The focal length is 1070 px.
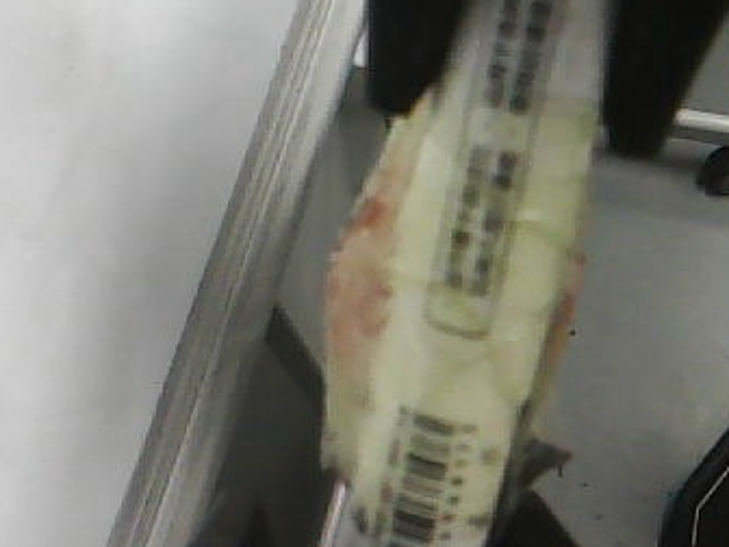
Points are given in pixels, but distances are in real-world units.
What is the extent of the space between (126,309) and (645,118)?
173 mm

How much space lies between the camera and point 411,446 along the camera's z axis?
10.0 cm

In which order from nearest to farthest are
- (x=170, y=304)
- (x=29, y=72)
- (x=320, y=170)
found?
(x=29, y=72)
(x=170, y=304)
(x=320, y=170)

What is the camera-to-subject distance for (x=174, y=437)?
0.816 feet

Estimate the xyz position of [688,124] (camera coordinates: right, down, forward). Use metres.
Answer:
(0.368, -0.169, 1.210)

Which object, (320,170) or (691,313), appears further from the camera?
(691,313)

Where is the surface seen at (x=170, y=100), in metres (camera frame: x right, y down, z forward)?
(-0.046, -0.041, 0.256)

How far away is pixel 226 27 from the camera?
268mm

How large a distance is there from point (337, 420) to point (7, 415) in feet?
0.446

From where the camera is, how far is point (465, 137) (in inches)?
3.58

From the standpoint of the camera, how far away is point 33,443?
22.8cm

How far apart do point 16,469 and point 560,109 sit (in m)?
0.171

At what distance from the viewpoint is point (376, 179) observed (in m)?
0.104

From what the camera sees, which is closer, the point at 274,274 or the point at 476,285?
the point at 476,285

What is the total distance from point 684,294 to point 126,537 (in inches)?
39.67

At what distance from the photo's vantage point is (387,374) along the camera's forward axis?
0.100 metres

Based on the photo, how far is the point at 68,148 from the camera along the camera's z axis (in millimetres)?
237

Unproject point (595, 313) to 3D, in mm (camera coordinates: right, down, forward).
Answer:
(253, 44, 1166)

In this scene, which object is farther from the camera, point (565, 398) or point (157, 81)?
point (565, 398)

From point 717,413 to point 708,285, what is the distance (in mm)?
143

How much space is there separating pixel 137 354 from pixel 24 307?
29mm

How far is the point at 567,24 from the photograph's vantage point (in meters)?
0.086

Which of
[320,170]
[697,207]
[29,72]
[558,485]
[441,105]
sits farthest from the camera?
[697,207]
